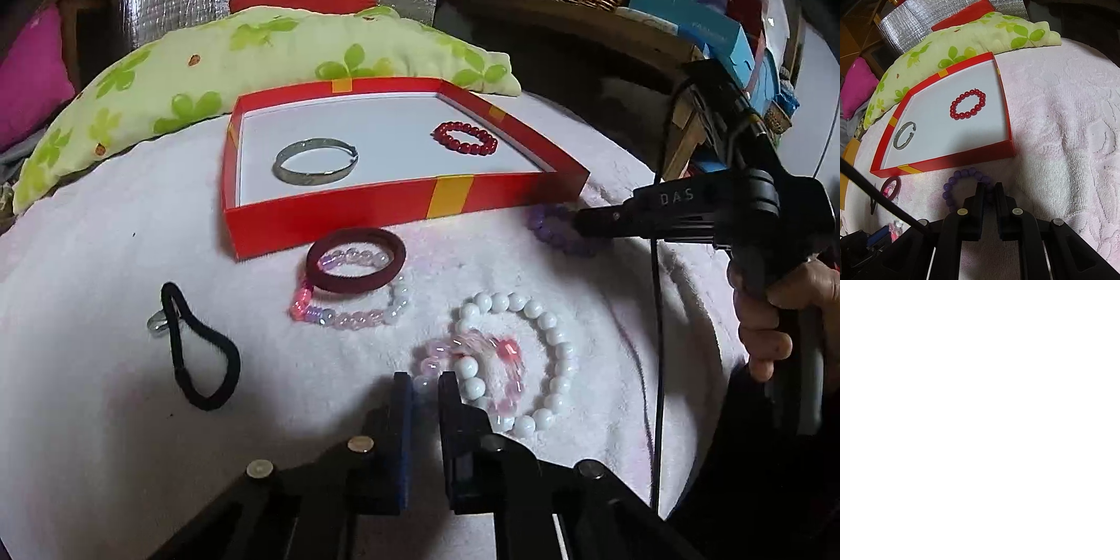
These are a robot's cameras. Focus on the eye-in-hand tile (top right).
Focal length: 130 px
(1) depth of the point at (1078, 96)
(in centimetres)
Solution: Roughly 15.2 centimetres from the viewpoint.
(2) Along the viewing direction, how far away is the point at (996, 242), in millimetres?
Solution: The depth is 93 millimetres.
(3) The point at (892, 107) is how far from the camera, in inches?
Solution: The depth is 17.9 inches.
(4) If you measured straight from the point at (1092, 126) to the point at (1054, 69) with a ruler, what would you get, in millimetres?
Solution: I get 152 millimetres.
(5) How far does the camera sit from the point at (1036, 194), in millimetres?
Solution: 106 millimetres from the camera.
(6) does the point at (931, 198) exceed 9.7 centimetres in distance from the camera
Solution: Yes
